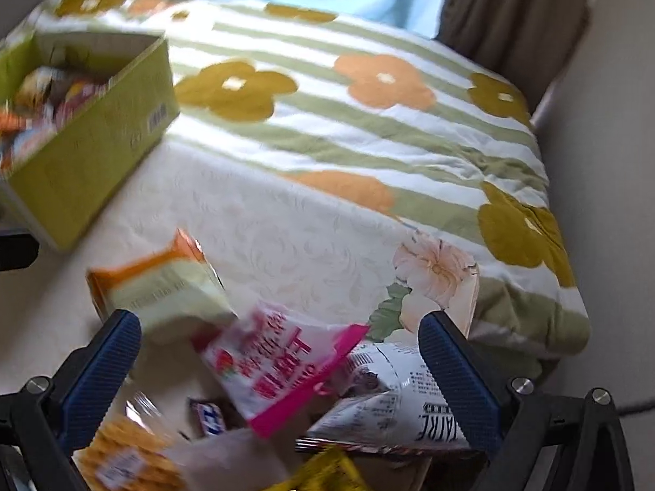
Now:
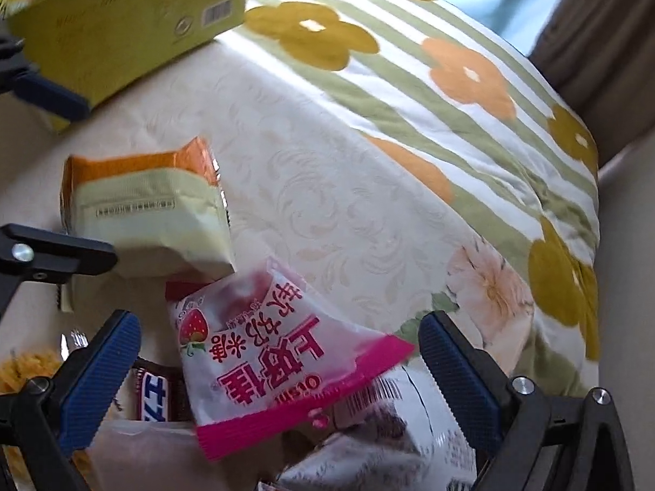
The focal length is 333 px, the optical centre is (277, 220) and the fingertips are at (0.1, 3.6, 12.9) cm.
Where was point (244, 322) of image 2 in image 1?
[256, 347]
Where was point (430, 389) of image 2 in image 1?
[394, 351]
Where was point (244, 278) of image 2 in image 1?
[245, 319]
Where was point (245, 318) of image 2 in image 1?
[255, 343]
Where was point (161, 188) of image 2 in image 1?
[171, 277]
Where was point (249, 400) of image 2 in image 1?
[274, 393]
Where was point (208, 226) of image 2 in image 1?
[210, 292]
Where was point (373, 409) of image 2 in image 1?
[355, 373]
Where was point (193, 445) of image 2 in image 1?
[250, 437]
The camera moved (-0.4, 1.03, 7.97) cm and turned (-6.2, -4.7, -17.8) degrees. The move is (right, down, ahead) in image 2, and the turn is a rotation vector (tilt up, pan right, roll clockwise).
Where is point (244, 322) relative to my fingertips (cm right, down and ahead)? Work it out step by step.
In image 1: (256, 347)
Lens distortion: too large to triangulate
Depth by eye ≈ 15.2 cm
Right of the camera = (x − centre x) × depth / focal length = (244 − 277) × 15.2 / 333 = -1.5 cm
Down from the camera = (y − centre y) × depth / focal length = (322 − 220) × 15.2 / 333 = 4.7 cm
From the fingertips = (right, down, depth) − fingertips = (-1.5, 4.7, 15.2) − (0.1, 3.6, 12.9) = (-1.6, 1.1, 2.3) cm
Between the fingers? no
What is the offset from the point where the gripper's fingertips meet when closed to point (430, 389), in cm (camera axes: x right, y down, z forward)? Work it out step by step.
In image 1: (394, 351)
Lens distortion: too large to triangulate
Depth by eye ≈ 12.6 cm
Right of the camera ≈ 7.0 cm
Down from the camera ≈ 7.7 cm
From the fingertips = (right, down, depth) − fingertips = (7.0, 7.7, 12.6) − (0.1, 3.6, 12.9) = (6.9, 4.1, -0.3) cm
Between the fingers? no
